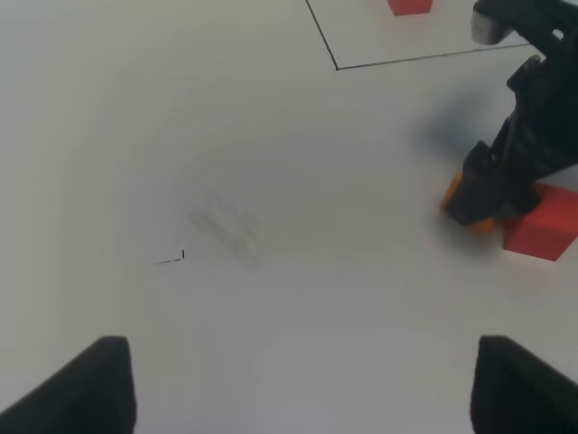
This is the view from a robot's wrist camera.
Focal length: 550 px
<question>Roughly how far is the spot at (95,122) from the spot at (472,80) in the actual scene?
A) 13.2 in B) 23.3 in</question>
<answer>A</answer>
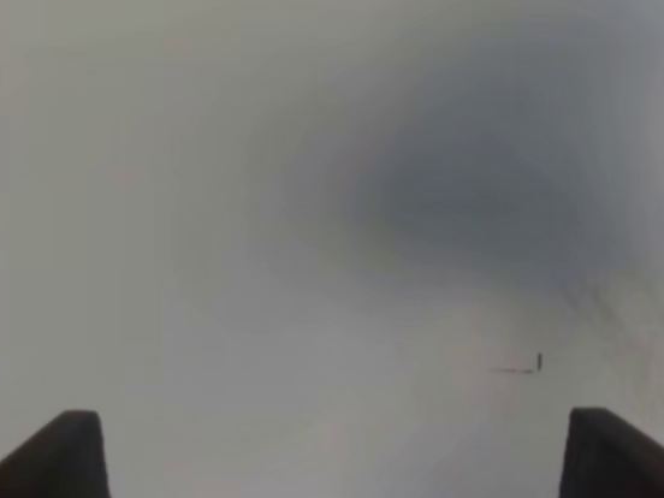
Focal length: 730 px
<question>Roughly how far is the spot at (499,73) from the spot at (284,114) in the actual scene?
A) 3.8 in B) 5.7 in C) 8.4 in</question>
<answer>A</answer>
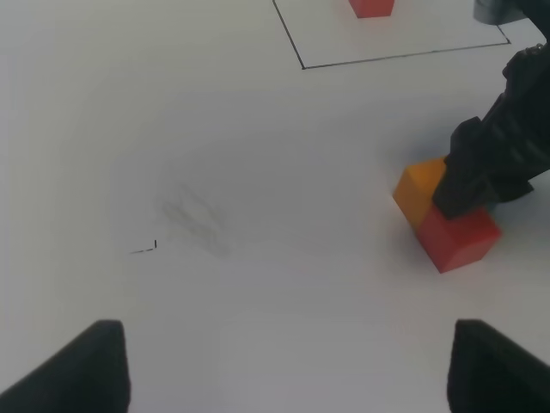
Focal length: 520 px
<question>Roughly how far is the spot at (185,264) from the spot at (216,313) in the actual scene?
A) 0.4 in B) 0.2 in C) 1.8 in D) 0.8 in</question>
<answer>C</answer>
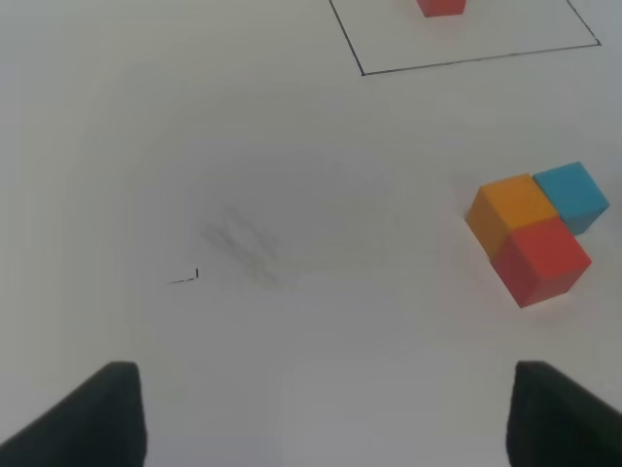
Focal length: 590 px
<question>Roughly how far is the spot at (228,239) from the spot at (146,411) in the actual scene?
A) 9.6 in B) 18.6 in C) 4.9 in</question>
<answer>C</answer>
